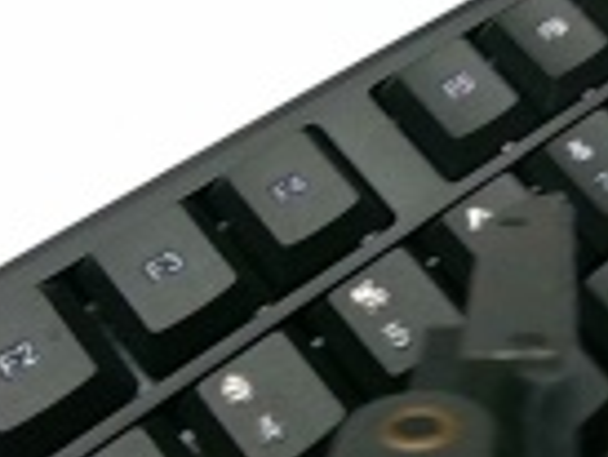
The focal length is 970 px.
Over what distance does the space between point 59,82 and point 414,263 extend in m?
0.073

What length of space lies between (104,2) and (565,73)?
0.082m

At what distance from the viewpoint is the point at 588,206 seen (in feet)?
0.432

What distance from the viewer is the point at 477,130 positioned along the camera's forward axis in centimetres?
13.6

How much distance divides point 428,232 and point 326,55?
0.052m

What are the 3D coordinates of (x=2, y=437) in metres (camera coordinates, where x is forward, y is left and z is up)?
(0.120, 0.032, -0.023)

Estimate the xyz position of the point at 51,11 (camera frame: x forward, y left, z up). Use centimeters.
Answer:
(17.7, 4.1, 3.7)

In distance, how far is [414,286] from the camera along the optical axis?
4.96 inches

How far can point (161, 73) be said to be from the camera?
0.171 m

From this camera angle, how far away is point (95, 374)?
12.2 cm

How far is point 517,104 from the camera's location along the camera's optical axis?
0.453 feet

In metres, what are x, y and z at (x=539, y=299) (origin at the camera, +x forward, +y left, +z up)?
(0.081, -0.020, -0.006)

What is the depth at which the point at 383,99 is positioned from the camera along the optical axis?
0.143 m

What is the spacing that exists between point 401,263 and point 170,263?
28 millimetres

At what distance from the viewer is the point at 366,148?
0.457ft

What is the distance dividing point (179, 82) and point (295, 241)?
0.170ft

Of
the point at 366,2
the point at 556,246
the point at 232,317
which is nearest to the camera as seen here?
the point at 556,246

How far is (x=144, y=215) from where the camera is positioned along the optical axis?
134mm

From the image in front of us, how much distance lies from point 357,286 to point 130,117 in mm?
58

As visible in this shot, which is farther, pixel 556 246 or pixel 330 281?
pixel 330 281

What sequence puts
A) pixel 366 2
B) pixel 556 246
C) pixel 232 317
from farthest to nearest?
pixel 366 2 > pixel 232 317 > pixel 556 246
